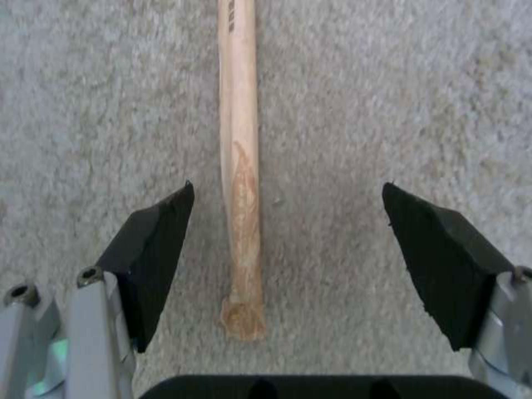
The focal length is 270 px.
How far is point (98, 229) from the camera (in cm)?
12.6
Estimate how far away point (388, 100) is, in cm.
13.2
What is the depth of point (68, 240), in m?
0.126
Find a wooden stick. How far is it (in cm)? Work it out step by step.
Pixel: (239, 165)
Edge pixels: (220, 170), (258, 169)
Span in the image = √((258 - 220)² + (170 - 169)²) = 38 px
Physical span ≈ 1.8 cm
Distance from the camera = focal length · physical span / span in the image = 270 · 1.8 / 38 = 12.8 cm
